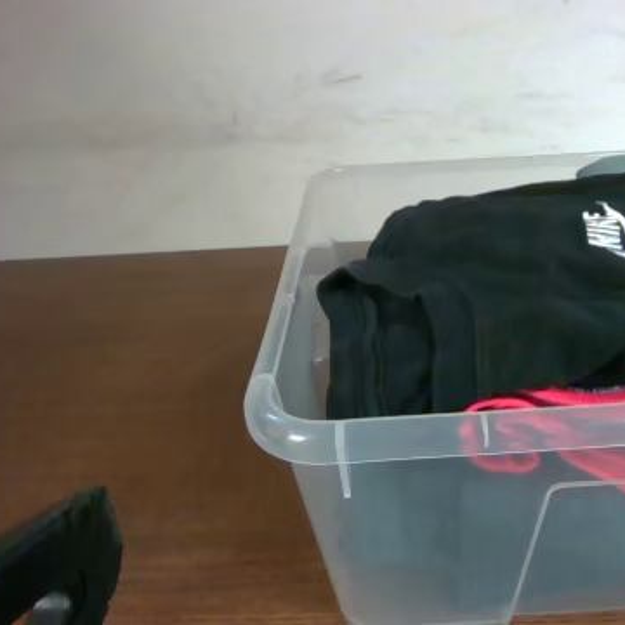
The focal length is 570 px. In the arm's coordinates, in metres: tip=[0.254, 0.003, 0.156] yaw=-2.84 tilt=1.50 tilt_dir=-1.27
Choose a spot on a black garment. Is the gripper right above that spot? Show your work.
Black garment: at (568, 297)
Spot straight below the gripper: below the image
Gap right in the image ≈ 0.067 m
Gap up in the image ≈ 0.128 m
Image right, in the arm's axes = (cos(yaw), sin(yaw)) = (cos(-2.84), sin(-2.84)) = (-0.955, -0.297)
Image up, in the arm's axes = (-sin(yaw), cos(yaw)) = (0.297, -0.955)
Move = gap right × image right + gap up × image up = 0.067 × (-0.955, -0.297) + 0.128 × (0.297, -0.955) = (-0.026, -0.142) m
New position = tip + move = (0.254, 0.003) + (-0.026, -0.142) = (0.228, -0.139) m
Distance to move = √((-0.026)² + (-0.142)²) = 0.144 m
Lined up (within 0.02 m)? 0.144 ≥ 0.02, so no
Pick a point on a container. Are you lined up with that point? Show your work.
Container: at (358, 455)
Spot straight below the gripper: below the image
Gap right in the image ≈ -0.011 m
Gap up in the image ≈ 0.055 m
Image right, in the arm's axes = (cos(yaw), sin(yaw)) = (cos(-2.84), sin(-2.84)) = (-0.955, -0.297)
Image up, in the arm's axes = (-sin(yaw), cos(yaw)) = (0.297, -0.955)
Move = gap right × image right + gap up × image up = -0.011 × (-0.955, -0.297) + 0.055 × (0.297, -0.955) = (0.027, -0.049) m
New position = tip + move = (0.254, 0.003) + (0.027, -0.049) = (0.281, -0.046) m
Distance to move = √(0.027² + (-0.049)²) = 0.056 m
Lined up (within 0.02 m)? 0.056 ≥ 0.02, so no
